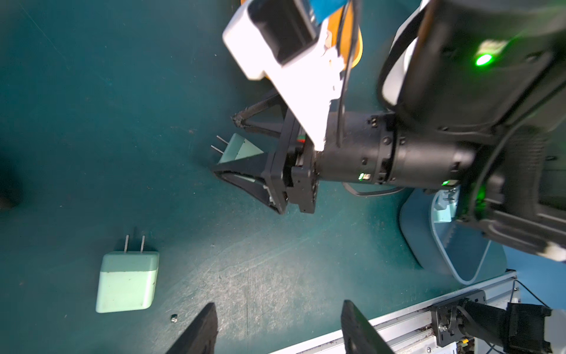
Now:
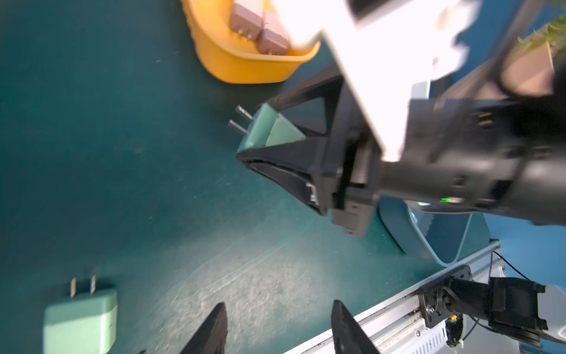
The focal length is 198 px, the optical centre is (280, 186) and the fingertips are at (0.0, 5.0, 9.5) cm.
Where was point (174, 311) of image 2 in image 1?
[205, 283]
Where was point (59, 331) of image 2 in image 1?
[113, 278]
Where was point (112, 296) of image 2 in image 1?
[156, 257]
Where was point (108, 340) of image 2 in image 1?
[150, 295]
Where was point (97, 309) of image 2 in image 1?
[145, 265]
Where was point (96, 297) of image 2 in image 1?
[145, 255]
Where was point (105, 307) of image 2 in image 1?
[152, 265]
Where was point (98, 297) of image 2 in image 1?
[147, 255]
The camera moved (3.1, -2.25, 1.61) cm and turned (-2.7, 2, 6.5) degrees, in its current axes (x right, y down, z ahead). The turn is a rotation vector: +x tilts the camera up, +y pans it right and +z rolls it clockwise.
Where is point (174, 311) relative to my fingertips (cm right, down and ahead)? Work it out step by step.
Same point in image 1: (205, 283)
Lens distortion: small
Without the rotation = (205, 283) rotated by (2.7, -2, -6.5) degrees = (210, 281)
Disparity in x = 210 − 174 = 36 px
Pixels from centre = 210 − 280 = -70 px
Depth = (focal length × move right − pixels from centre × move ahead) ÷ disparity = (198 × 3.1 − (-70) × 1.61) ÷ 36 = (613.8 − (-112.7)) ÷ 36 = 726.5 ÷ 36 = 20.2 cm
Right of the camera ≈ -10.8 cm
Down from the camera ≈ 11.9 cm
Offset = (right, down, depth) − fingertips = (-10.8, 11.9, 20.2) − (0.0, 5.0, 9.5) = (-10.8, 6.9, 10.7) cm
Between the fingers? no
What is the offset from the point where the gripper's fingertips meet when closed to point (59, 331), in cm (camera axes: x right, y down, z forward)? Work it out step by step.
Same point in image 1: (113, 278)
Lens distortion: small
Without the rotation = (113, 278) rotated by (2.7, -2, -6.5) degrees = (116, 288)
Disparity in x = 116 − 59 = 57 px
Pixels from centre = 116 − 280 = -164 px
Depth = (focal length × move right − pixels from centre × move ahead) ÷ disparity = (198 × 3.1 − (-164) × 1.61) ÷ 57 = (613.8 − (-264.04)) ÷ 57 = 877.84 ÷ 57 = 15.4 cm
Right of the camera ≈ -17.3 cm
Down from the camera ≈ 10.6 cm
Offset = (right, down, depth) − fingertips = (-17.3, 10.6, 15.4) − (0.0, 5.0, 9.5) = (-17.3, 5.6, 5.9) cm
Between the fingers? no
